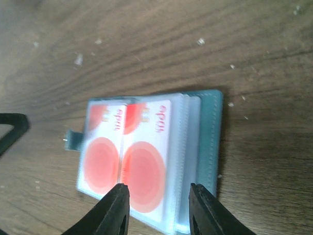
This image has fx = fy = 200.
Q: Quick one: fingertip distance to the holder at (211, 134)?
A. 3.7 centimeters
B. 5.8 centimeters
C. 14.0 centimeters
D. 9.0 centimeters
A: B.
